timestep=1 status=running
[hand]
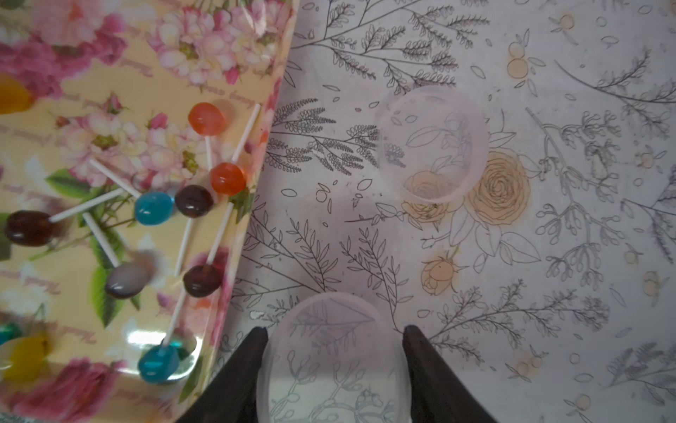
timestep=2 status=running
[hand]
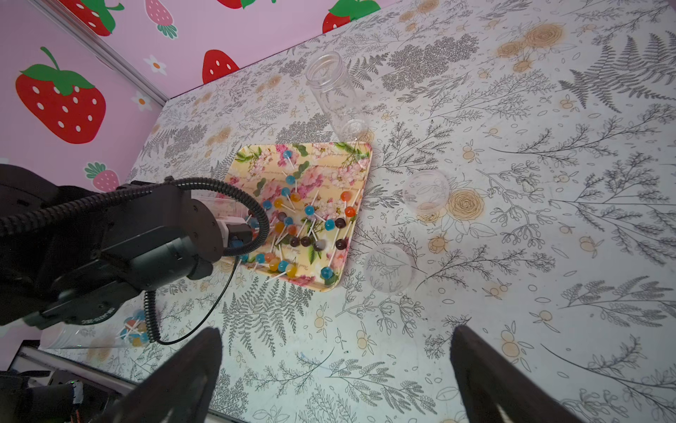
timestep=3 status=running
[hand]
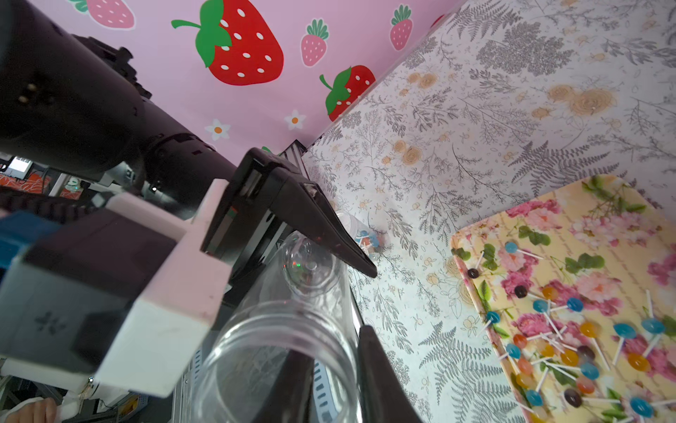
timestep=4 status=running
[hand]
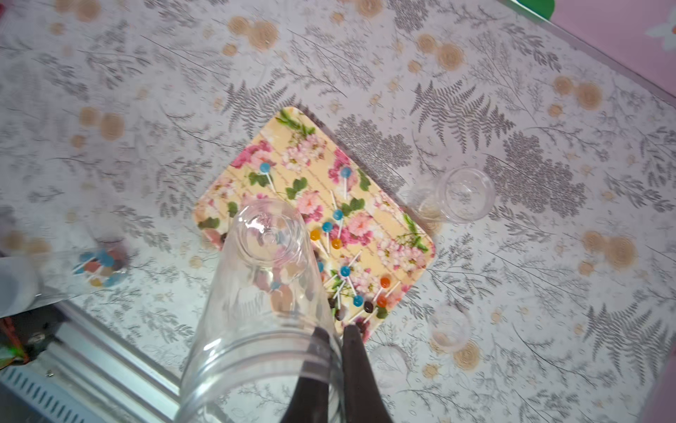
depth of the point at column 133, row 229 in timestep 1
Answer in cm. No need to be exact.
Seen from the camera, the point at column 133, row 229 in timestep 1 lies at a depth of 11 centimetres.
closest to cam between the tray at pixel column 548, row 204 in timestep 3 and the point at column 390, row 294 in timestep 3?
Between the tray at pixel column 548, row 204 in timestep 3 and the point at column 390, row 294 in timestep 3, the lens is nearest to the tray at pixel column 548, row 204 in timestep 3.
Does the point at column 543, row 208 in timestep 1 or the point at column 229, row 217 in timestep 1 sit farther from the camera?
As for the point at column 543, row 208 in timestep 1 and the point at column 229, row 217 in timestep 1, the farther away is the point at column 543, row 208 in timestep 1.
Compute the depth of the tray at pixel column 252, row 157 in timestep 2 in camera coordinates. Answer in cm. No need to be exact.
As far as I can tell, the tray at pixel column 252, row 157 in timestep 2 is 49 centimetres from the camera.
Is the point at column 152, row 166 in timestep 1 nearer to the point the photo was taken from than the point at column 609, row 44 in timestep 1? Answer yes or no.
Yes.
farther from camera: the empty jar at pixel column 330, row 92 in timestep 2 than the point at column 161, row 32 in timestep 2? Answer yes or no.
No.
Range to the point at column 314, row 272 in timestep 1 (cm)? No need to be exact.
The distance between the lens and the point at column 314, row 272 in timestep 1 is 12 centimetres.
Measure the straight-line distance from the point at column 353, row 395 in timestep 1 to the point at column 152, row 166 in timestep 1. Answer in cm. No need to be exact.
The point at column 353, row 395 in timestep 1 and the point at column 152, row 166 in timestep 1 are 15 centimetres apart.
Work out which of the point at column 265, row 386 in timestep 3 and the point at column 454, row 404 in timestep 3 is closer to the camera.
Comparing the point at column 265, row 386 in timestep 3 with the point at column 454, row 404 in timestep 3, the nearer to the camera is the point at column 265, row 386 in timestep 3.
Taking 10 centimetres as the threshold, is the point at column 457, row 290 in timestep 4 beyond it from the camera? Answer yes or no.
Yes.
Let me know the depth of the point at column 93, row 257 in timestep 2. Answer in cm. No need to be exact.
Along the camera's viewing axis, the point at column 93, row 257 in timestep 2 is 15 centimetres out.
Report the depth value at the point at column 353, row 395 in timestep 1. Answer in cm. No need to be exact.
The distance between the lens and the point at column 353, row 395 in timestep 1 is 12 centimetres.
